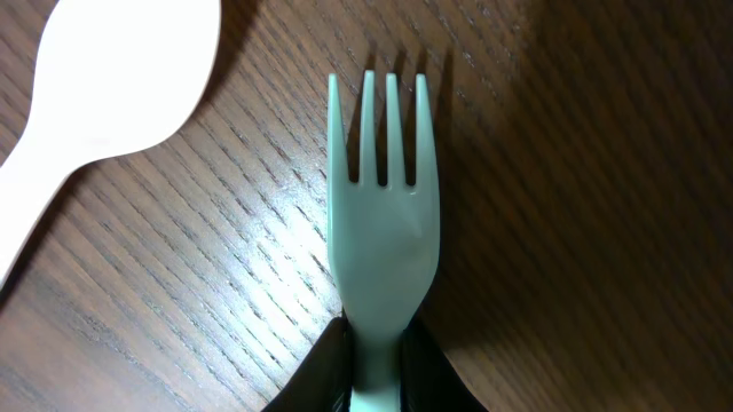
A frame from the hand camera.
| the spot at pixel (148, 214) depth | 9.3 cm. |
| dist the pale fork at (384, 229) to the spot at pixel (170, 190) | 5.3 cm. |
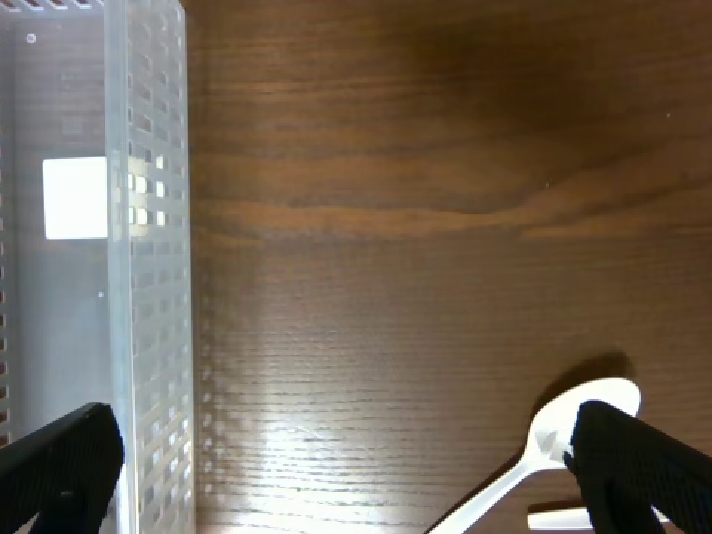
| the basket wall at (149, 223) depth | 20.8 cm. |
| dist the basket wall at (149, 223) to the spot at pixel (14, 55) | 15.6 cm. |
